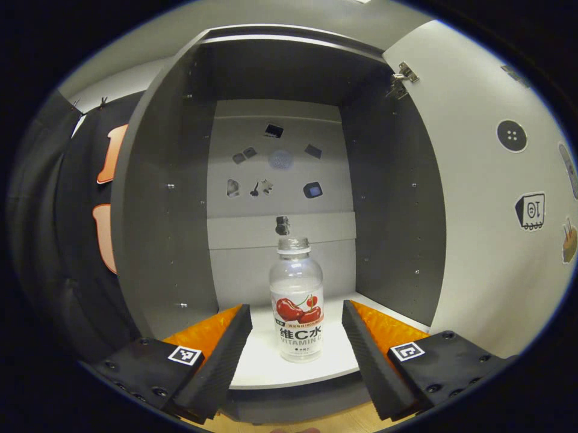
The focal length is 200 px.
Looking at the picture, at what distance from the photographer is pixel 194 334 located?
87mm

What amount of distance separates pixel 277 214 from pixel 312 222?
0.269 feet

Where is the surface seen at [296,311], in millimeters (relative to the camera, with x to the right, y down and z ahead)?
(8, 121, 192)

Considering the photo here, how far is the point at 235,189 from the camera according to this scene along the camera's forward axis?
42.6 cm

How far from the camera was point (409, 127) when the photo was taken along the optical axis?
251mm

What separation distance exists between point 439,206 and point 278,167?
0.36 metres

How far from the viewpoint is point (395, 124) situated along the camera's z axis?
0.934ft

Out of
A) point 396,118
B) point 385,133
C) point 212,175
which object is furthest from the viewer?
point 212,175

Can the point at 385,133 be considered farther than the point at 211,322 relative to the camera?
Yes

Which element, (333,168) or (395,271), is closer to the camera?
(395,271)

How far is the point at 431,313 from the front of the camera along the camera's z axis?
0.669 ft

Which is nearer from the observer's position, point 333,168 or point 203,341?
point 203,341

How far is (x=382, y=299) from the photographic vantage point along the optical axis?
34.7 cm

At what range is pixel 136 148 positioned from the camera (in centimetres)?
12.2

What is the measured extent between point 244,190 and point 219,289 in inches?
10.55

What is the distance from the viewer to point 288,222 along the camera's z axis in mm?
432

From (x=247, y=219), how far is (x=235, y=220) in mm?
27

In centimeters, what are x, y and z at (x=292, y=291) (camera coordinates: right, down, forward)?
(0.4, 9.3, 19.6)

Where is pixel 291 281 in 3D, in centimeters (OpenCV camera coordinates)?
(0.3, 8.2, 20.1)

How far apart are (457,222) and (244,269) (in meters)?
0.41

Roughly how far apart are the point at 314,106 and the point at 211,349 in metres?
0.64

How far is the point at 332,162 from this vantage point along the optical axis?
480 mm

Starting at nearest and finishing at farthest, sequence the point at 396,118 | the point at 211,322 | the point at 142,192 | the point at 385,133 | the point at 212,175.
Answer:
the point at 211,322, the point at 142,192, the point at 396,118, the point at 385,133, the point at 212,175
